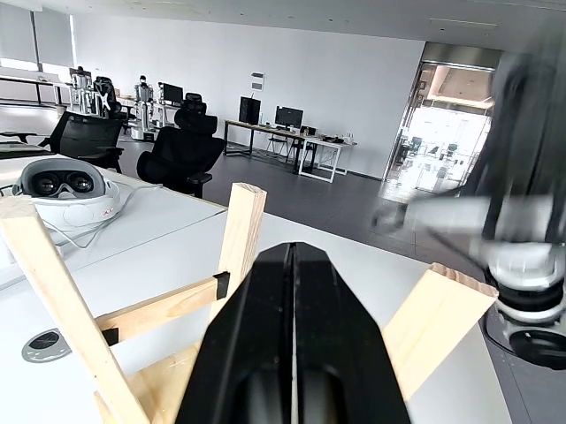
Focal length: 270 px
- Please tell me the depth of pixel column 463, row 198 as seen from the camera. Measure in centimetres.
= 17
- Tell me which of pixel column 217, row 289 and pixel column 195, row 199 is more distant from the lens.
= pixel column 195, row 199
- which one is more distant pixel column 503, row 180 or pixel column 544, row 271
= pixel column 544, row 271
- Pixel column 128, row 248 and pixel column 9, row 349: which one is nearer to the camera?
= pixel column 9, row 349
